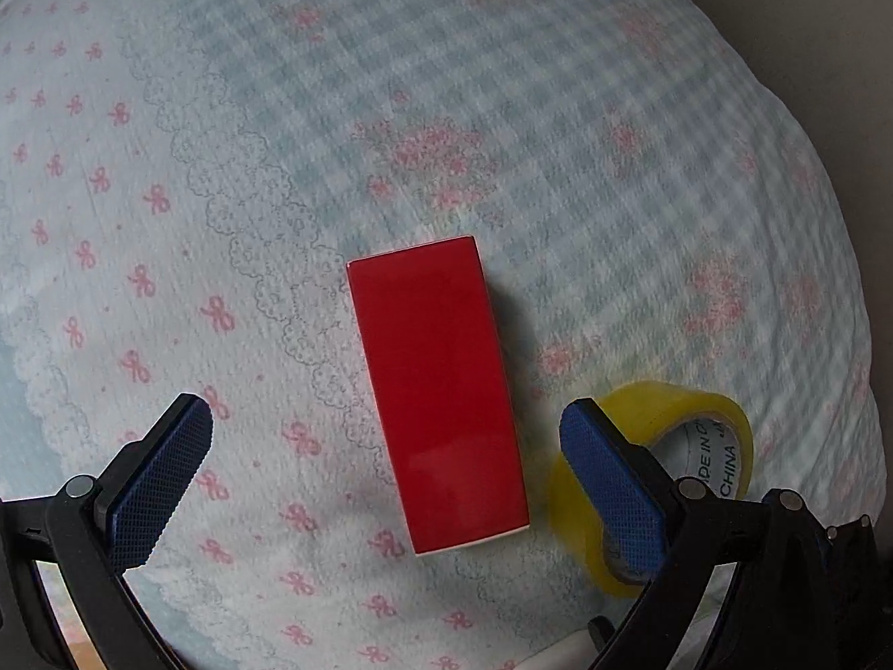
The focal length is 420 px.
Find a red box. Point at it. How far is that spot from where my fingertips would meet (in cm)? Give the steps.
Where the fingertips would meet: at (386, 390), depth ≈ 13.1 cm
Red box: at (422, 309), depth ≈ 12.3 cm
Ahead = object depth − fingertip depth = 12.3 − 13.1 = -0.8 cm
Right of the fingertips ≈ 1.1 cm
Down from the fingertips ≈ -2.7 cm
Straight-line distance = √(ahead² + right² + down²) = √((-0.8)² + 1.1² + (-2.7)²) = 3.0 cm
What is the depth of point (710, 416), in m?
0.120
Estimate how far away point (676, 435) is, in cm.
15.7
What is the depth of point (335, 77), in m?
0.170
